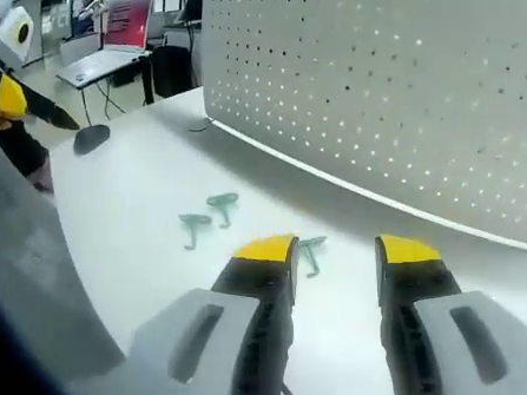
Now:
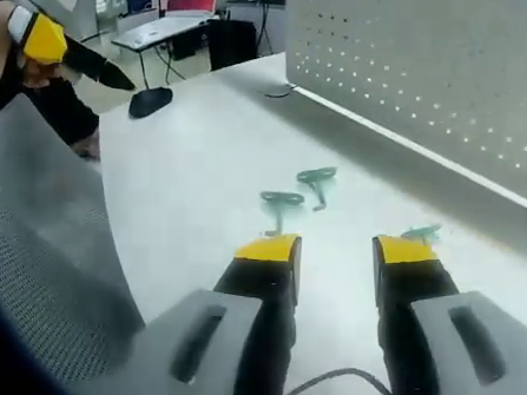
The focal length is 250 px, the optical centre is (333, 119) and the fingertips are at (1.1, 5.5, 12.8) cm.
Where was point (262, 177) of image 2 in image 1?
[182, 202]
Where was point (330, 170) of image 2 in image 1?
[234, 195]
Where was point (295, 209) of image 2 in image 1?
[206, 228]
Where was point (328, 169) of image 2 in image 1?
[232, 194]
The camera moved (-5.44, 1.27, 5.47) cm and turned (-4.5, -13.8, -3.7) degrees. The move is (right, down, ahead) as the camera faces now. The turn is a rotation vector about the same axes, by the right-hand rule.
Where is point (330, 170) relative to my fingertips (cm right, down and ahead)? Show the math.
Same point in image 1: (234, 195)
Lens distortion: too large to triangulate
Depth ~ 27.3 cm
Right of the camera = (x - centre x) * depth / focal length = (330 - 333) * 27.3 / 250 = -0.3 cm
Down from the camera = (y - centre y) * depth / focal length = (170 - 119) * 27.3 / 250 = 5.6 cm
From the fingertips = (right, down, depth) - fingertips = (-0.3, 5.6, 27.3) - (1.1, 5.5, 12.8) = (-1.4, 0.1, 14.5) cm
Would the fingertips close on that exact spot? no
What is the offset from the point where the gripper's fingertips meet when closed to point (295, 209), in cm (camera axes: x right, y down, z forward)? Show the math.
Same point in image 1: (206, 228)
Lens distortion: too large to triangulate
Depth ~ 23.9 cm
Right of the camera ~ -3.8 cm
Down from the camera ~ 9.1 cm
From the fingertips = (right, down, depth) - fingertips = (-3.8, 9.1, 23.9) - (1.1, 5.5, 12.8) = (-4.9, 3.6, 11.1) cm
Would the fingertips close on that exact spot? no
